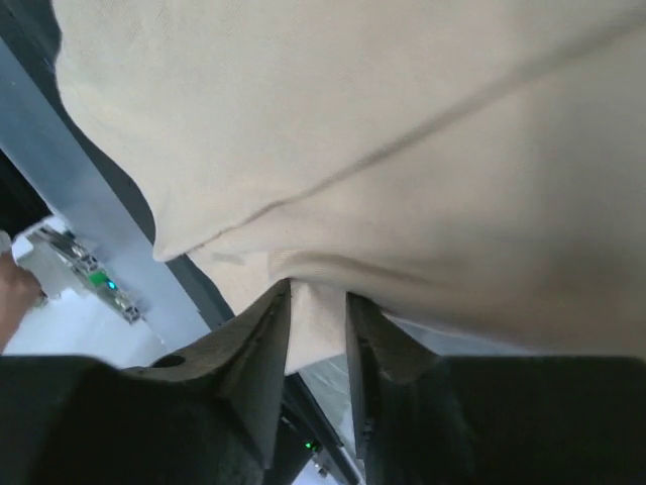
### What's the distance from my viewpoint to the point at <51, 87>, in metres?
0.246 metres

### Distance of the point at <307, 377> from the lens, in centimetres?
28.7 centimetres

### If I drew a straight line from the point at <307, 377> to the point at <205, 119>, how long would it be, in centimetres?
20.5 centimetres

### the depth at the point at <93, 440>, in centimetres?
3.5 centimetres

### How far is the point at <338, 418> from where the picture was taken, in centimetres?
30.4 centimetres

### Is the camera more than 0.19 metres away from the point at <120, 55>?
no

